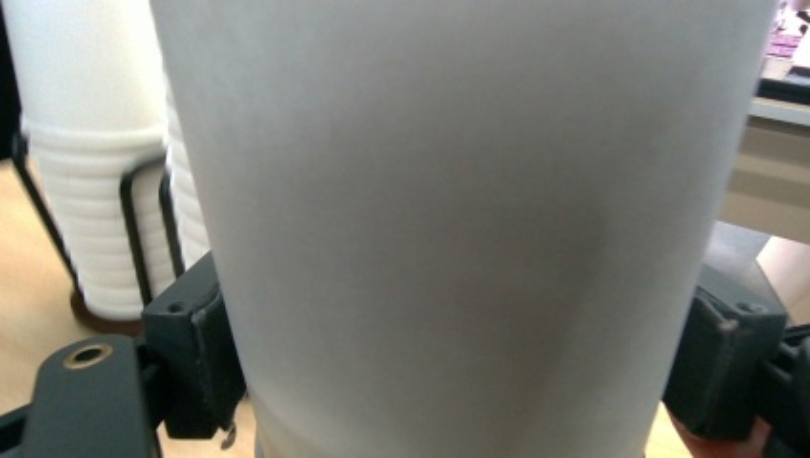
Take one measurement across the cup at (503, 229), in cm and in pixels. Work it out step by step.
True size ≈ 6.5 cm
Endpoints: (209, 229), (711, 229)
Size in pixels = 711 − 209 = 502 px
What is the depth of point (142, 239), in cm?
25.3
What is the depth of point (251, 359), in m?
0.063
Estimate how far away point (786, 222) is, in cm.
135.8
